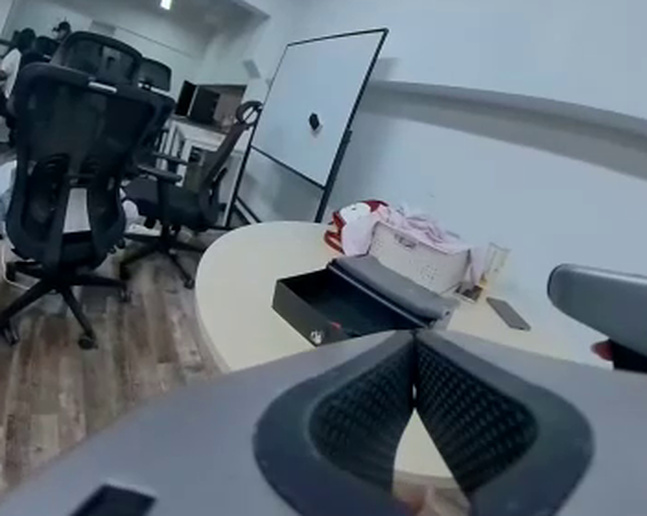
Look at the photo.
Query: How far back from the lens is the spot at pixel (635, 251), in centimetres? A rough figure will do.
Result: about 55 centimetres
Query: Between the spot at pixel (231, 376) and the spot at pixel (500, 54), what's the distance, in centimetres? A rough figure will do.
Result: about 127 centimetres
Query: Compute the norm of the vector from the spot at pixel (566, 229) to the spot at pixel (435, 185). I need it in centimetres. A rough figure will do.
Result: about 61 centimetres
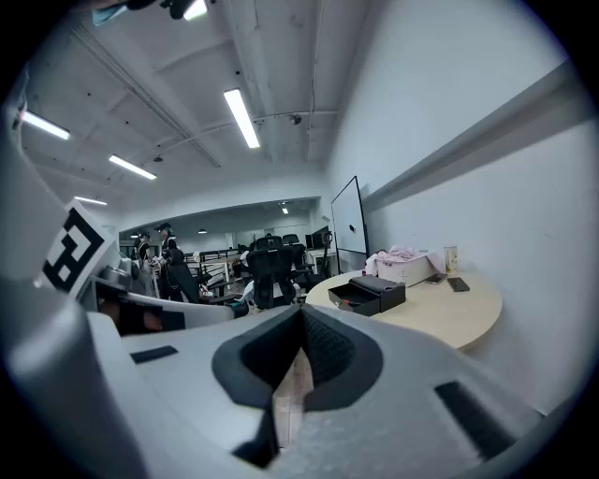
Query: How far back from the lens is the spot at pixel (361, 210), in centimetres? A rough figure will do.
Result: about 146 centimetres
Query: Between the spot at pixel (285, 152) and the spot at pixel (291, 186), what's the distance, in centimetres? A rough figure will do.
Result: about 90 centimetres
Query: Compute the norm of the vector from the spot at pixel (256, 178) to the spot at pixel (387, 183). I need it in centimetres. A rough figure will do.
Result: about 314 centimetres
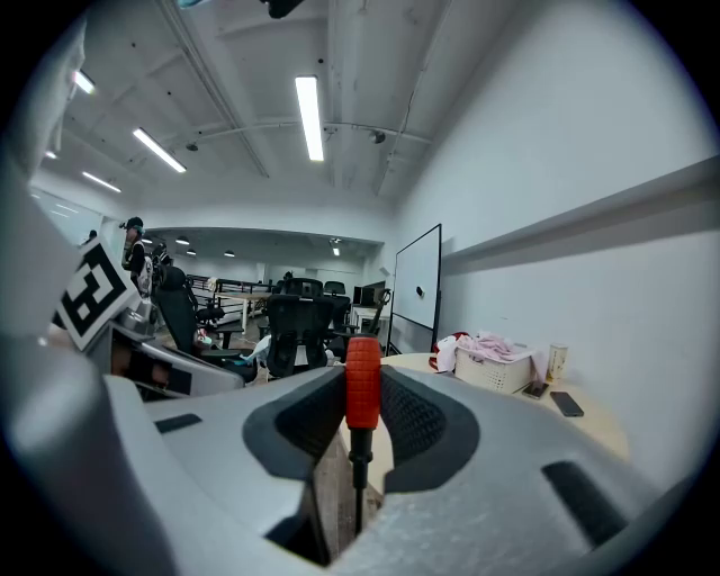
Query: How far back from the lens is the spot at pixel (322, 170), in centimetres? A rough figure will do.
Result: about 294 centimetres
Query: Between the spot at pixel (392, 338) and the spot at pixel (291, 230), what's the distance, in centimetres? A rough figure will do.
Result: about 280 centimetres
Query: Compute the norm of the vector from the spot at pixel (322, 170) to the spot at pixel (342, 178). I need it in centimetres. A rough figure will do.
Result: about 44 centimetres
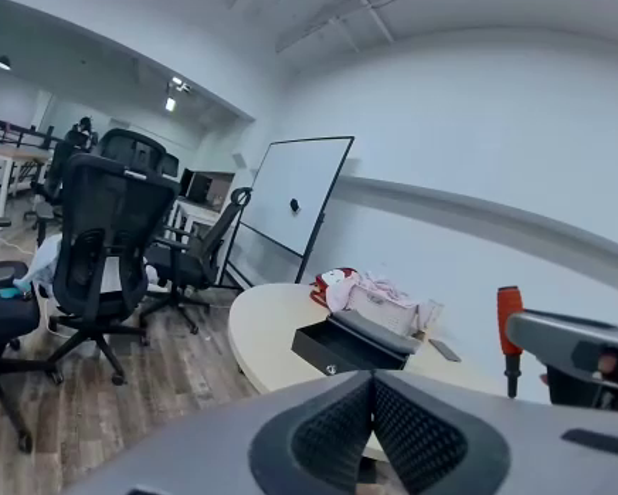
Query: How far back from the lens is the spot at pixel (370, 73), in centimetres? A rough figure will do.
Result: about 165 centimetres
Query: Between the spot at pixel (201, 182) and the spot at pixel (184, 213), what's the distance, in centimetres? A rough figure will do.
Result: about 179 centimetres
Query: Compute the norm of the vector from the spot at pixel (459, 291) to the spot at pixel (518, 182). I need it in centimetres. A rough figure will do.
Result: about 64 centimetres
